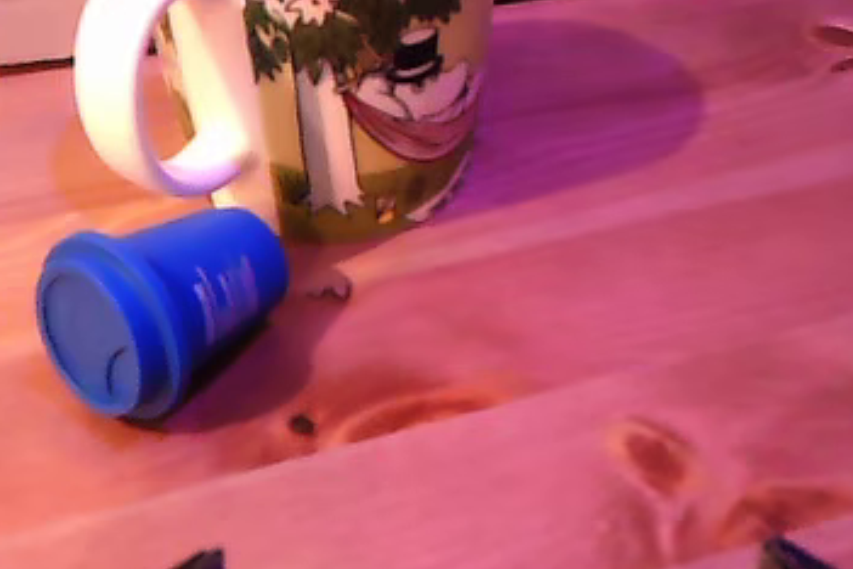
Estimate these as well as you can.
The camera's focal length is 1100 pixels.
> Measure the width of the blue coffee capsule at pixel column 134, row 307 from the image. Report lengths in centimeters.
About 3.3 cm.
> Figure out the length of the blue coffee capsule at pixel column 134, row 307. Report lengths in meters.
About 0.046 m.
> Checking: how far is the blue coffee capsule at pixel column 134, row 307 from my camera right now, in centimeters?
About 19.5 cm.
